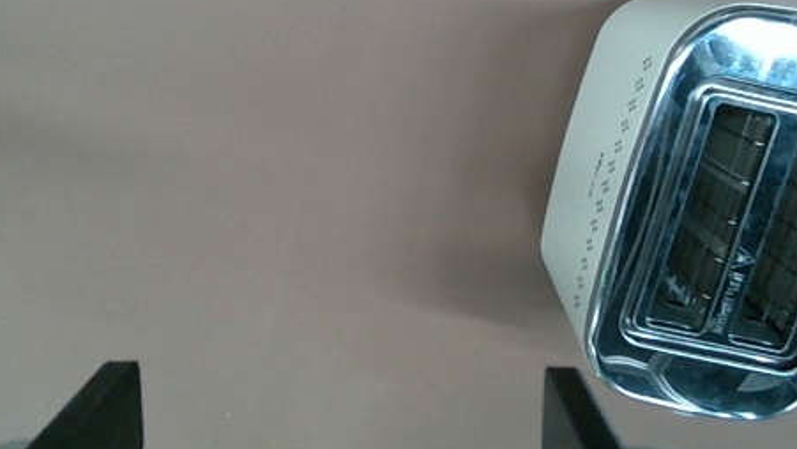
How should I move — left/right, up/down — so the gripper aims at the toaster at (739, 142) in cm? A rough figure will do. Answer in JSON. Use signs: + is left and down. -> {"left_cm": -22, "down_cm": -3}
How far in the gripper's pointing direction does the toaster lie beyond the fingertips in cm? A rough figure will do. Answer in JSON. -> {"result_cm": 24}
